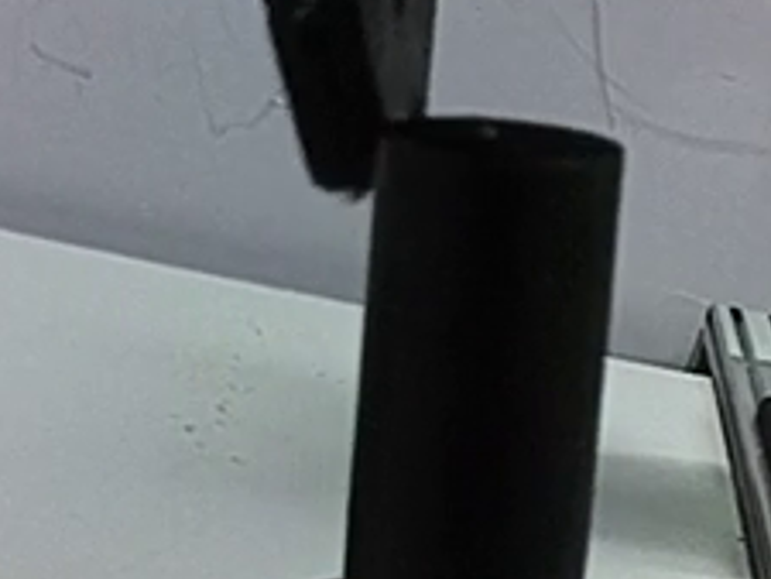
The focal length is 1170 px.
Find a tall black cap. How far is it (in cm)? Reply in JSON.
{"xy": [495, 220], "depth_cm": 6.0}
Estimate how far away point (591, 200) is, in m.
0.06
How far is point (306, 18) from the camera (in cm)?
6.9
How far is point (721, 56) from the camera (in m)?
0.68
